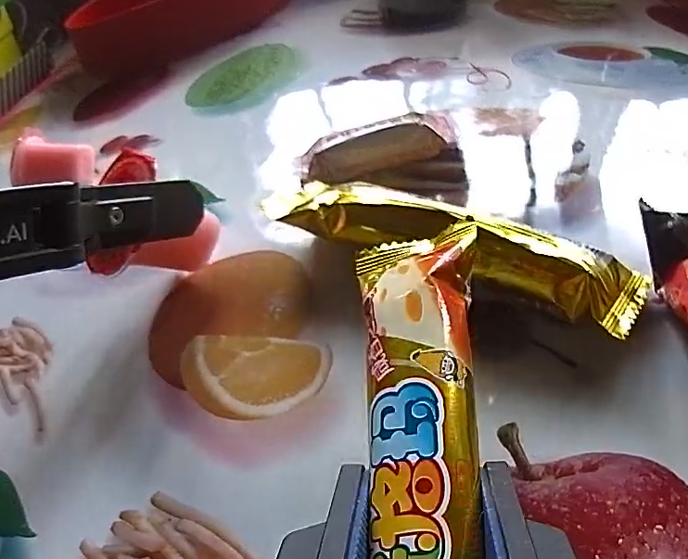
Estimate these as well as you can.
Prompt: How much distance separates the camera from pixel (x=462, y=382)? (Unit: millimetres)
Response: About 119mm from the camera.

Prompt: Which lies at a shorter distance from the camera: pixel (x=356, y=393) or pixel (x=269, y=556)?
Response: Pixel (x=269, y=556) is the nearer one.

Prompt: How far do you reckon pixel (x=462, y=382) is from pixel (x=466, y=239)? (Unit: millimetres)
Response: roughly 41mm

